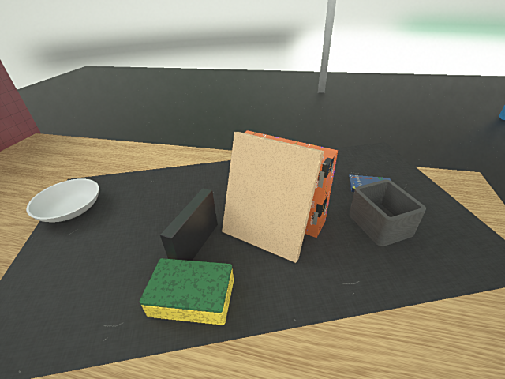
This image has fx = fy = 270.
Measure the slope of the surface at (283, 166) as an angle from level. 69°
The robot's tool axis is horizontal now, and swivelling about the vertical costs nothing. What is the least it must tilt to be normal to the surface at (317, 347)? 90°
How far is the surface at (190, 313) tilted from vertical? 1°
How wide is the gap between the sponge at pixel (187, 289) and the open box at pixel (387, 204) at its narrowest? 19.6 cm
